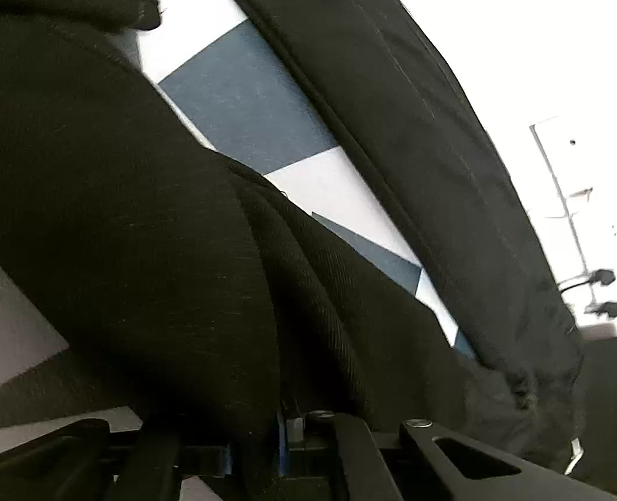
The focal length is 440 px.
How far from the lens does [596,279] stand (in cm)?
56.2

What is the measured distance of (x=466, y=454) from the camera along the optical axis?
0.270ft

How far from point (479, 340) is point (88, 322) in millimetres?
307

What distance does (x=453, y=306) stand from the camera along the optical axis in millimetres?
319

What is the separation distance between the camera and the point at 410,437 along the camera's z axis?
8.7 cm

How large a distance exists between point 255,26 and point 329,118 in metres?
0.074

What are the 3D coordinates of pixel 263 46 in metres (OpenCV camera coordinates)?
(-0.024, -0.125, 0.243)

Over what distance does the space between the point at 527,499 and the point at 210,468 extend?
0.068 metres

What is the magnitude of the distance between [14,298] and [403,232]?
0.240 meters

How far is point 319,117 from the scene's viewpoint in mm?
263

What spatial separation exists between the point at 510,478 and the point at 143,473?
0.067m

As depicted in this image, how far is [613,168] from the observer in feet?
1.542

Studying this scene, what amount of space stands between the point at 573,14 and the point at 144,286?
527 millimetres

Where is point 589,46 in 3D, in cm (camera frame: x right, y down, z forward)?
(33.8, -24.4, 39.1)

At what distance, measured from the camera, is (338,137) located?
268 mm

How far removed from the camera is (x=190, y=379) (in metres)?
0.100

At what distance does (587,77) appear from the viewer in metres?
0.417

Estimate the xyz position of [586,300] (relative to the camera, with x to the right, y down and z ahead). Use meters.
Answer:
(0.450, 0.069, 0.591)
